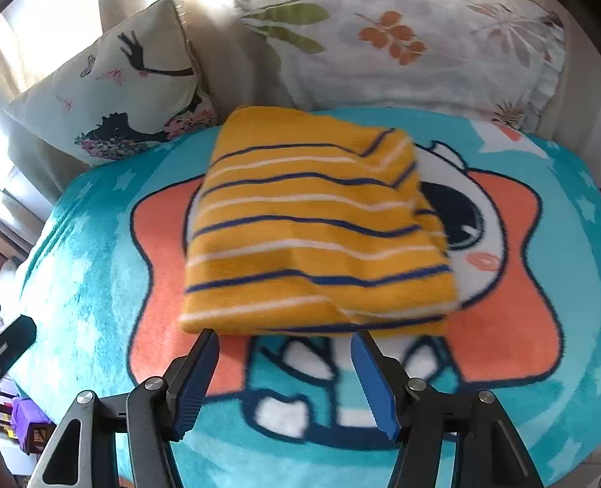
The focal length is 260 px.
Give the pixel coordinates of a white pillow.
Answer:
(414,43)

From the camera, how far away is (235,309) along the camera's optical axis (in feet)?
0.544

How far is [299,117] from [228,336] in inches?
9.32

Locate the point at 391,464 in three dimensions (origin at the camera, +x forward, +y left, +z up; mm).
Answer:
(125, -71, -160)

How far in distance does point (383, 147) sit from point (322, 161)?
0.210 ft

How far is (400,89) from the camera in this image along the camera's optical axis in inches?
11.53

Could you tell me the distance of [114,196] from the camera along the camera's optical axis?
342 millimetres

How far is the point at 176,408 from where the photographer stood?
5.8 centimetres

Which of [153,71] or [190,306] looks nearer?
[190,306]

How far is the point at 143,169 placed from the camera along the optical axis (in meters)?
0.360

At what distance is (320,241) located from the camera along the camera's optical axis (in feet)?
0.513

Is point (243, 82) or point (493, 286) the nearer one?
point (493, 286)

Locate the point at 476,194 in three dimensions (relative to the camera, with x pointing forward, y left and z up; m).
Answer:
(0.238, -0.203, 0.061)

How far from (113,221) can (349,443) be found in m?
0.402

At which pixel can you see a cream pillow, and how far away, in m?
(123,92), 0.243 m

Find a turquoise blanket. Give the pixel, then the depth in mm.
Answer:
(82, 271), 270 mm

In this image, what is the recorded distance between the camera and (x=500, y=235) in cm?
20.9

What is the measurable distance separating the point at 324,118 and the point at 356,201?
127 millimetres

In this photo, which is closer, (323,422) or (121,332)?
(323,422)

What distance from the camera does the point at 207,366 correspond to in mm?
93
